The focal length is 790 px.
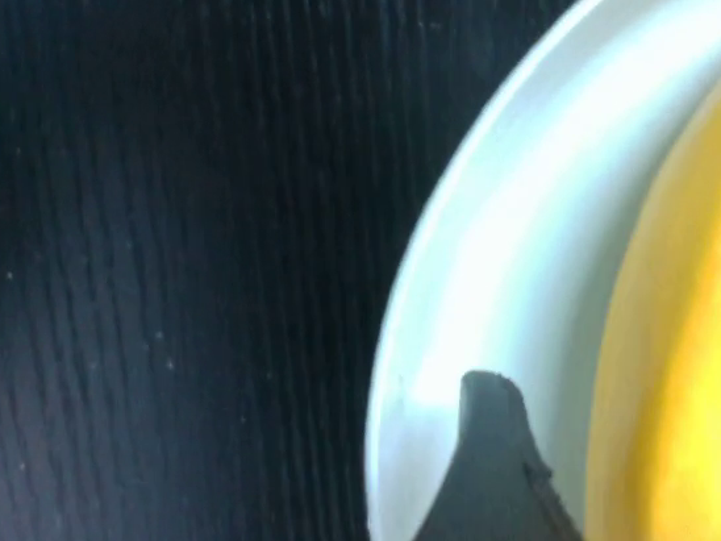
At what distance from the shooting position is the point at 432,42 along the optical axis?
0.475 feet

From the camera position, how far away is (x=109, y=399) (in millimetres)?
168

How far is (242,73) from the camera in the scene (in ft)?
0.491

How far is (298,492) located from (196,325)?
41mm

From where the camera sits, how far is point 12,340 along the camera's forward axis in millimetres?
167

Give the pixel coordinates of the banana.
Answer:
(708, 340)

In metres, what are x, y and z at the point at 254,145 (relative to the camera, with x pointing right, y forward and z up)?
(-0.020, 0.152, 0.024)

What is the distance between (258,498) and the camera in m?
0.169

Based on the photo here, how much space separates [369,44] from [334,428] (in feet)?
0.251

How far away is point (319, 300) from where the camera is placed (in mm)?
157

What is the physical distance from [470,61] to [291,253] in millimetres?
50

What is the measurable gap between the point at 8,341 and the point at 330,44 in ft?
0.296

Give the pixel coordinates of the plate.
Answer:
(487,248)

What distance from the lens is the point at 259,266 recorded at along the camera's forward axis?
15.7cm

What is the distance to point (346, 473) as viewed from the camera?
0.543 feet

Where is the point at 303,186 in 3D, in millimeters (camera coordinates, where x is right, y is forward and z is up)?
(-11, 153, 16)
